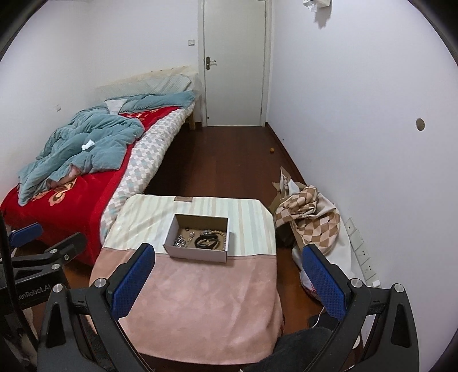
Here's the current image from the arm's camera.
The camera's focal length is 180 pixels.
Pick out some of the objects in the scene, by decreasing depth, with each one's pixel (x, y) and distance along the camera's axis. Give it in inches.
white pillow: [114, 106], 68.8 in
teal blanket: [140, 103], 68.5 in
white tissue: [294, 189], 43.1 in
brown checkered cloth: [317, 220], 34.0 in
white power strip: [360, 248], 26.5 in
cardboard box: [183, 225], 22.6 in
black bracelet: [213, 238], 21.9 in
silver jewelry: [180, 241], 21.3 in
bed: [230, 313], 14.9 in

